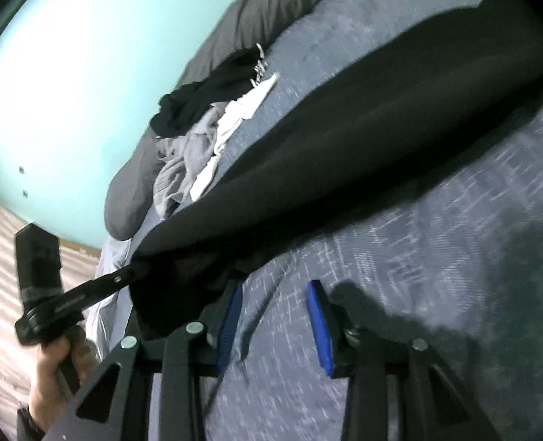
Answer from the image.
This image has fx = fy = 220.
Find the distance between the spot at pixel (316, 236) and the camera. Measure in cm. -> 16.3 centimetres.
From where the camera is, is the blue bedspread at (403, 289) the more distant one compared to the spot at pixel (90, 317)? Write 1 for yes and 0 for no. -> 0
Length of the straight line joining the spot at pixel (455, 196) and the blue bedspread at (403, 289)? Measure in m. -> 0.060 metres.
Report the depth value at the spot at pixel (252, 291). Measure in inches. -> 7.6 inches.
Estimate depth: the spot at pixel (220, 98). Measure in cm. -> 48.6 centimetres.
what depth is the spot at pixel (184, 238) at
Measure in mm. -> 167 millimetres.
